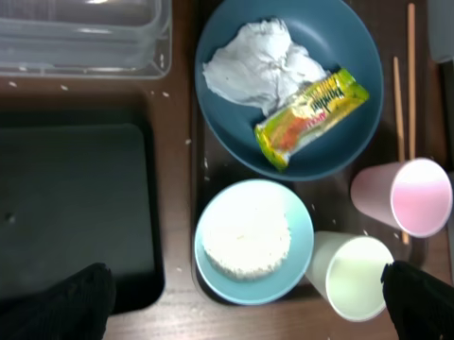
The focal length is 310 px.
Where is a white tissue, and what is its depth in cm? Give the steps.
Location: (257, 70)
Edge pixels: (227, 99), (294, 43)
Span in the image = sqrt((294 - 227)^2 + (99 - 43)^2) = 87 px
Physical span: about 9.3 cm
Depth = focal length * physical span / span in the image = 310 * 9.3 / 87 = 33.1 cm
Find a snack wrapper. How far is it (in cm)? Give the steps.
Location: (324, 103)
Edge pixels: (264, 152), (353, 77)
Span in the image = sqrt((353 - 264)^2 + (152 - 77)^2) = 116 px
Physical span: about 13.1 cm
Depth = focal length * physical span / span in the image = 310 * 13.1 / 116 = 35.0 cm
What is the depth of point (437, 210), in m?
0.317
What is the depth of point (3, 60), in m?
0.274
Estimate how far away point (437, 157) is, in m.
0.410
